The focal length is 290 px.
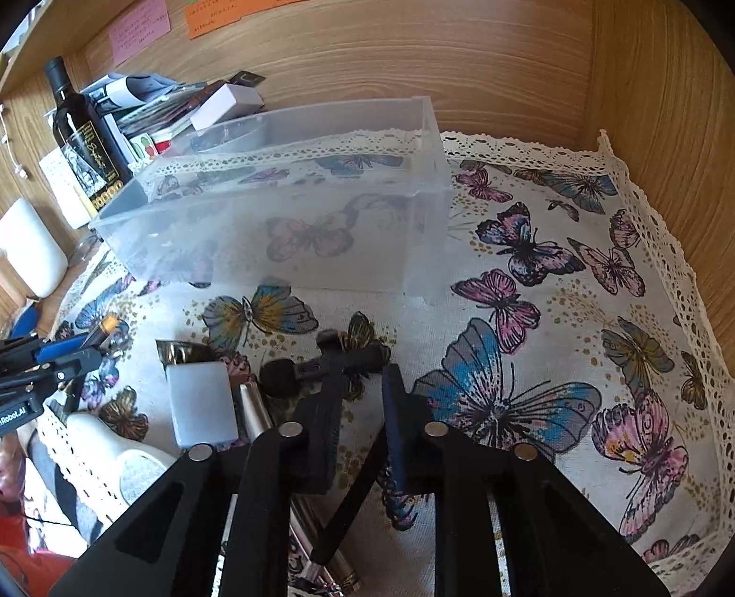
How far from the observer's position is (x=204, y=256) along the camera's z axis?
0.16 m

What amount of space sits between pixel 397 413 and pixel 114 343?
224mm

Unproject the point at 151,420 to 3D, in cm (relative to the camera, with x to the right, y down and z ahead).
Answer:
(-12.8, 7.2, 12.8)

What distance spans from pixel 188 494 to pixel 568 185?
0.34m

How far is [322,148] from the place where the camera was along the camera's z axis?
292 millimetres

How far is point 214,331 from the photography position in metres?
0.16

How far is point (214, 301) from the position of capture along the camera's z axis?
177mm

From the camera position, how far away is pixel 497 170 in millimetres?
246

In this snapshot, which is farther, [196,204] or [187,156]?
[187,156]

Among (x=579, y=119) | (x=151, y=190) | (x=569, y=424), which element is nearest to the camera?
(x=569, y=424)

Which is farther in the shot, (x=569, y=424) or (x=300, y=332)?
(x=300, y=332)

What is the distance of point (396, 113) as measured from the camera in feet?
0.72

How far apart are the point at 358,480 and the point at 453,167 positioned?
268mm

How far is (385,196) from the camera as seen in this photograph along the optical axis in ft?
0.37

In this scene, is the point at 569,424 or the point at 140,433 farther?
the point at 140,433

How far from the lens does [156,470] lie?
3.26 inches

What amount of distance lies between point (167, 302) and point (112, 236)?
0.07 meters

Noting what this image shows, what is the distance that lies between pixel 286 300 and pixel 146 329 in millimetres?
115

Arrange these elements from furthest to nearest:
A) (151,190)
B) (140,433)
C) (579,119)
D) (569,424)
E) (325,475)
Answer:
(579,119)
(151,190)
(140,433)
(569,424)
(325,475)

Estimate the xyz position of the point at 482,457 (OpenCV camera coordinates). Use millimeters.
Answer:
(30, 41, 63)

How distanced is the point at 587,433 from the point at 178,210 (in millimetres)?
231

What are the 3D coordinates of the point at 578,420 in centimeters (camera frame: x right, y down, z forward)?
(9.5, 5.4, 9.7)

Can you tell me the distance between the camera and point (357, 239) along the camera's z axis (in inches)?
5.40
